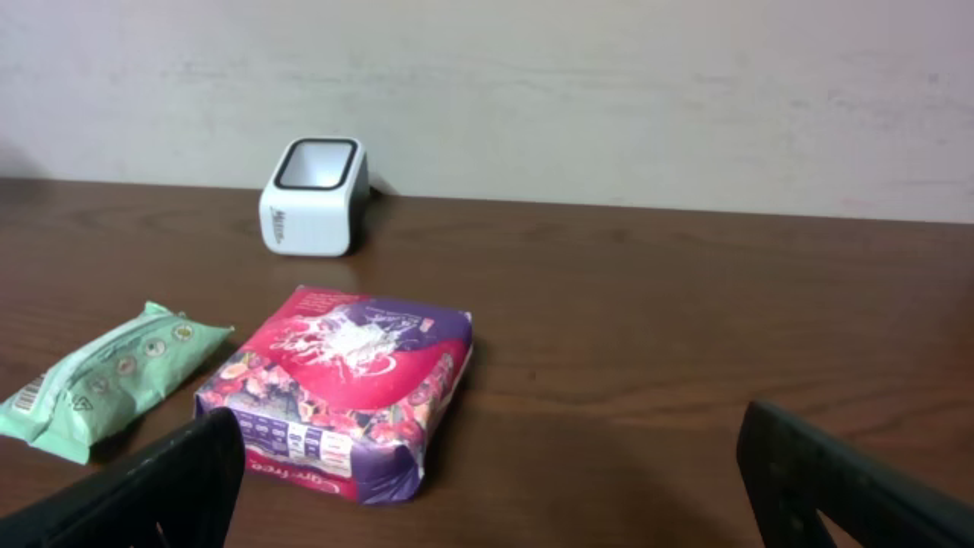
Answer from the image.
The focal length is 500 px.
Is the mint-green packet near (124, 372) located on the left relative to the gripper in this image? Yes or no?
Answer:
yes
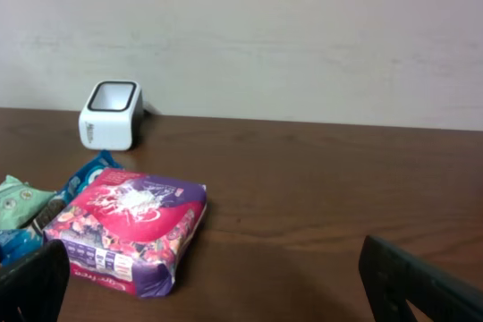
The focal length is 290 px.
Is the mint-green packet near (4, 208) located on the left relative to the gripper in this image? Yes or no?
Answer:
yes
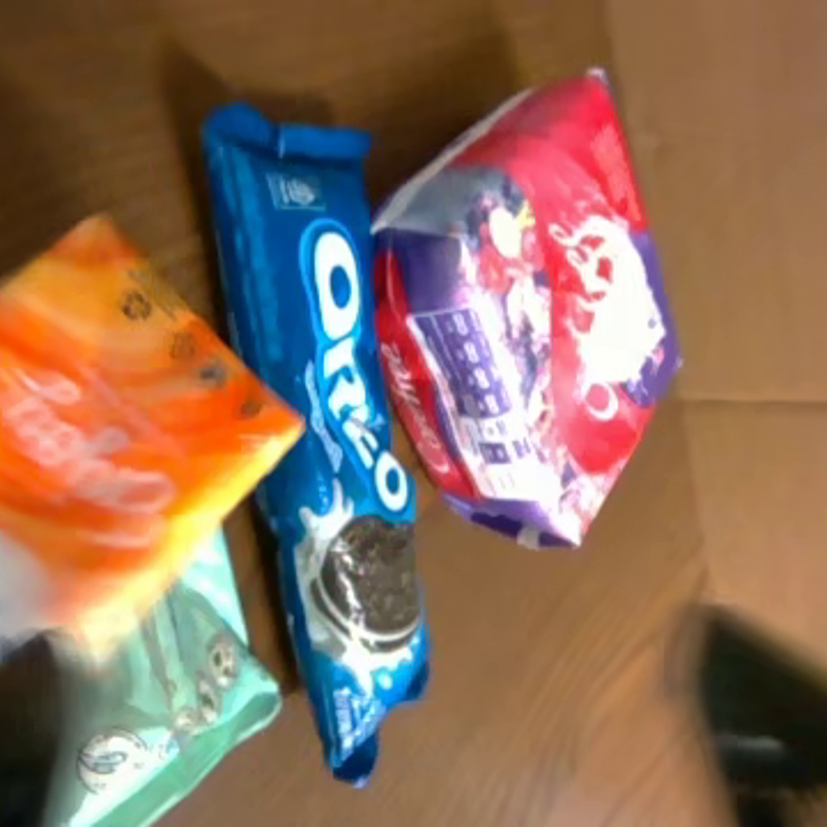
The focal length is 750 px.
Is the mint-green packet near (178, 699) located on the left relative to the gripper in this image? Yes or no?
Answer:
yes
